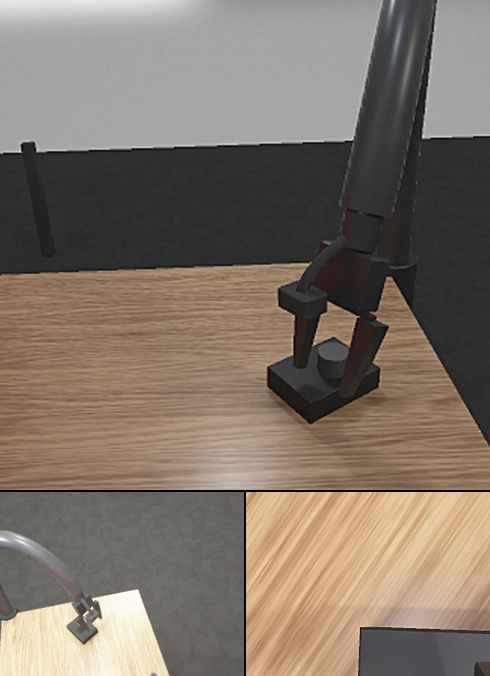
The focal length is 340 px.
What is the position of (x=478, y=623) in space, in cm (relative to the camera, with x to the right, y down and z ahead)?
(4.9, 1.7, 14.6)

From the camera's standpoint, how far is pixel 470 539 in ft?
0.495

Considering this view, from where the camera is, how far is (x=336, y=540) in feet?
0.517

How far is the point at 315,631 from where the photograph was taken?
154 millimetres

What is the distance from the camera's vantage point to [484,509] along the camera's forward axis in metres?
0.152

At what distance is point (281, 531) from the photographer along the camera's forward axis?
0.161 metres

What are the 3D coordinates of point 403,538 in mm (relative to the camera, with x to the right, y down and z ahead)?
(16, -20, 154)

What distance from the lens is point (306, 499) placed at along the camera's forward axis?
16.2cm

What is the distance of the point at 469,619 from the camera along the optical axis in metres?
0.147

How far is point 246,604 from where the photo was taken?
0.159 m

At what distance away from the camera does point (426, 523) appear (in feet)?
0.505
